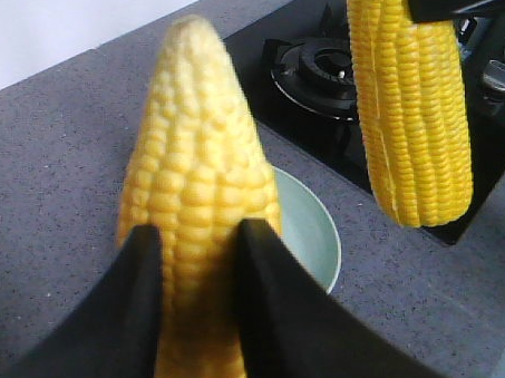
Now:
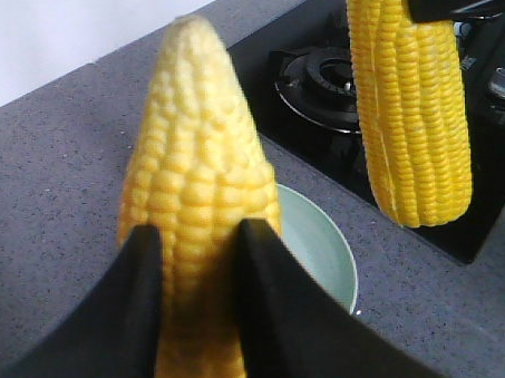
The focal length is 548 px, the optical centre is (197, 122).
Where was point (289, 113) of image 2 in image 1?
[283, 100]
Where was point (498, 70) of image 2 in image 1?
[491, 62]
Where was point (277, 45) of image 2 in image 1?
[274, 35]
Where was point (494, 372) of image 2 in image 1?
[472, 347]
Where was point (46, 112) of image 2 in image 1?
[47, 93]
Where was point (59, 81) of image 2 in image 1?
[61, 65]
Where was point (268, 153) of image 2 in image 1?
[261, 137]
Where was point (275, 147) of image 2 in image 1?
[269, 132]
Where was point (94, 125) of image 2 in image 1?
[93, 107]
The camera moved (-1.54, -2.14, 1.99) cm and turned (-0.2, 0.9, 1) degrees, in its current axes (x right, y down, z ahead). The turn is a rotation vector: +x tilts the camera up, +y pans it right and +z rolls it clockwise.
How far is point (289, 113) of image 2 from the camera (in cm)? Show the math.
In image 1: (283, 100)
Lens distortion: small
Corrected for the turn = (283, 100) rotated by (0.2, -0.9, -1) degrees = (274, 97)
Shift in y = 97 - 113 = -16 px
Pixels from centre = 97 - 122 = -25 px
Depth = (focal length * move down - pixels from centre * move ahead) / shift = (548 * (-2.14) - (-25) * 1.99) / (-16) = (-1172.72 - (-49.75)) / (-16) = -1122.97 / (-16) = 70.2 cm
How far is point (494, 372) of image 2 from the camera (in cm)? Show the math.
In image 1: (472, 347)
Lens distortion: small
Corrected for the turn = (472, 347) rotated by (0.2, -0.9, -1) degrees = (465, 338)
Shift in y = 338 - 372 = -34 px
Pixels from centre = 338 - 122 = 216 px
Depth = (focal length * move down - pixels from centre * move ahead) / shift = (548 * (-2.14) - 216 * 1.99) / (-34) = (-1172.72 - 429.84) / (-34) = -1602.56 / (-34) = 47.1 cm
